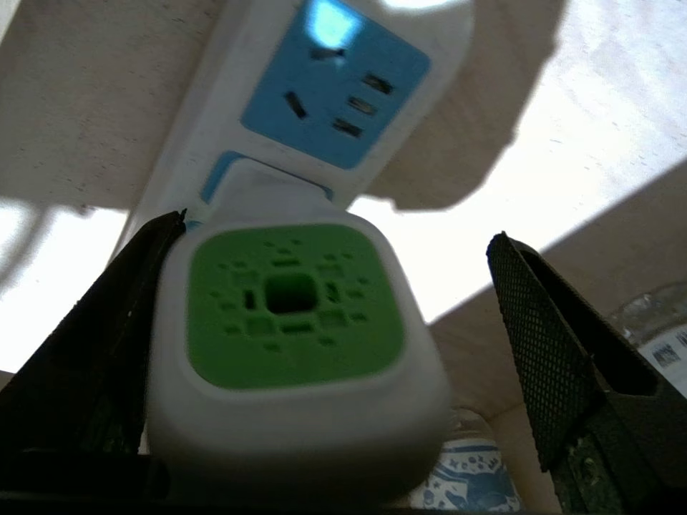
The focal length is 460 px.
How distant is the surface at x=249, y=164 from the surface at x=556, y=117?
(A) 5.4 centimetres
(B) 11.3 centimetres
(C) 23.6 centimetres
B
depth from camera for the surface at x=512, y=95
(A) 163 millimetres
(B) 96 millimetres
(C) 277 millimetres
A
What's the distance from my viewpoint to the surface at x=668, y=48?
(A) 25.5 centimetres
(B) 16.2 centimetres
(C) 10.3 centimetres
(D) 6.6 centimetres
B
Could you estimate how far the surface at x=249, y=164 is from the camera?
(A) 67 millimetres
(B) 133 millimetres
B
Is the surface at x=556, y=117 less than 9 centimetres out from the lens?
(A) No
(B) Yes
A
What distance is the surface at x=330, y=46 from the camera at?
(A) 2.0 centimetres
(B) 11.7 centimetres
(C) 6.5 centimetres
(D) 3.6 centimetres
B
